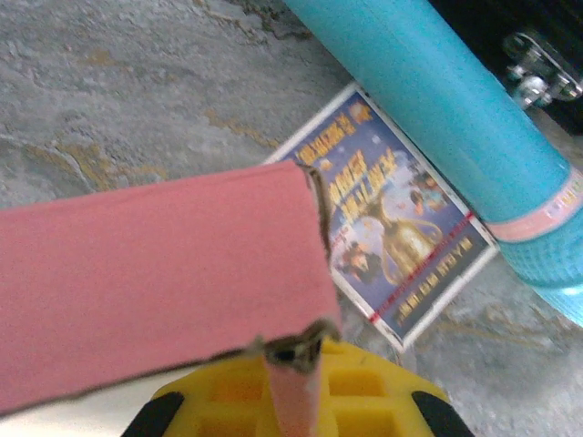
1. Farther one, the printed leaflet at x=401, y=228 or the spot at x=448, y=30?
the printed leaflet at x=401, y=228
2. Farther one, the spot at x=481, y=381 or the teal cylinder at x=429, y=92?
the spot at x=481, y=381
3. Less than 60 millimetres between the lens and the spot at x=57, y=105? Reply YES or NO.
NO
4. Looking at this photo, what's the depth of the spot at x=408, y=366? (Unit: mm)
155 millimetres
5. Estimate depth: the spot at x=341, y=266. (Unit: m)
0.131 metres
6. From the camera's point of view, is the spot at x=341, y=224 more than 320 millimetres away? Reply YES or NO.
NO
